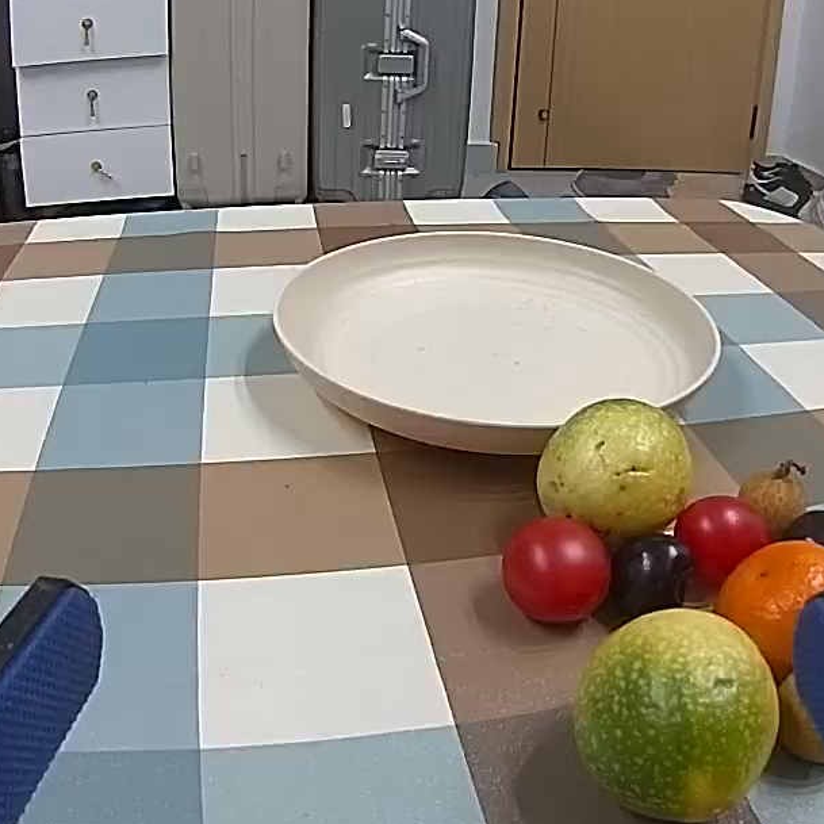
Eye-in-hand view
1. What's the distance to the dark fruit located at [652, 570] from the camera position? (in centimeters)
23.1 centimeters
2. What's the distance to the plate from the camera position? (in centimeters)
39.5 centimeters
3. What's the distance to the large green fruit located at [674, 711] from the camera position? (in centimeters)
15.8 centimeters
